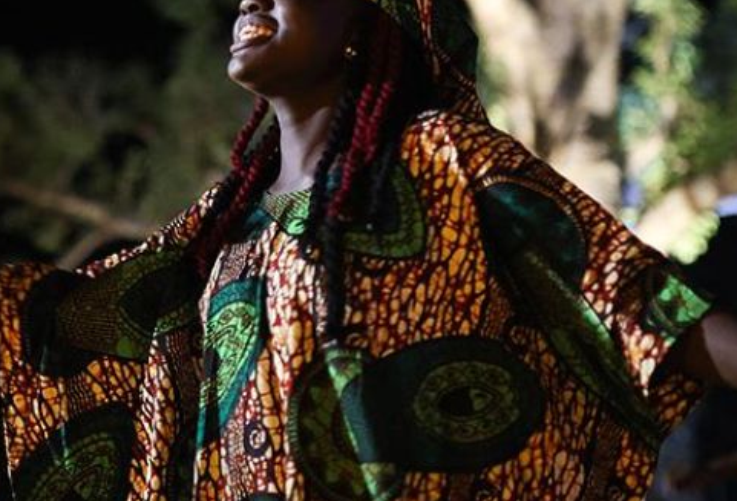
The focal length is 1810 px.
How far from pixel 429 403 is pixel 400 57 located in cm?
65

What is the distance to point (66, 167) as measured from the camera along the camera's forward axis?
13.3m

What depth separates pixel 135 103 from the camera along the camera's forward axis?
45.3 feet

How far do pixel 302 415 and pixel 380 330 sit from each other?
0.56ft

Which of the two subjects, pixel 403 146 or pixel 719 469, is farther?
pixel 719 469

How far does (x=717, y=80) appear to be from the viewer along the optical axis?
43.8 feet

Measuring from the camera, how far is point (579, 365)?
268cm

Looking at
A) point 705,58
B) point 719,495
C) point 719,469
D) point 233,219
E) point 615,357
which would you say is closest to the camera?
point 615,357

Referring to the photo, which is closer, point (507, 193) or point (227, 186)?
point (507, 193)

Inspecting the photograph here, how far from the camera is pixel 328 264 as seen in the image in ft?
8.86

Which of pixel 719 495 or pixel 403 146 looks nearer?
pixel 403 146

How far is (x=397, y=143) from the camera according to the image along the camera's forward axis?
2860 millimetres

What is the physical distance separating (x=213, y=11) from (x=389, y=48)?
11700 mm

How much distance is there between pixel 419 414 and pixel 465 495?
0.13m

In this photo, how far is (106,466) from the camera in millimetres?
3029

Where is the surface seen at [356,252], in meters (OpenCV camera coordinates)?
(-0.02, 0.00, 2.75)

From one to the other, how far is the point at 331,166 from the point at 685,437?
9.02 metres

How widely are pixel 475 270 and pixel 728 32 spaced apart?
11061 millimetres

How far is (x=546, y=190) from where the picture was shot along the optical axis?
268 cm

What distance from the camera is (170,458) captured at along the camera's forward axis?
2.92m

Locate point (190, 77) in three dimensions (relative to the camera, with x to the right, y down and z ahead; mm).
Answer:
(-1316, -1282, 13296)

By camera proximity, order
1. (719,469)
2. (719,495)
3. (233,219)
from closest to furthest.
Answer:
(233,219) → (719,469) → (719,495)

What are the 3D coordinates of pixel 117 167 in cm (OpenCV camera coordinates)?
(-232, -76, 1656)
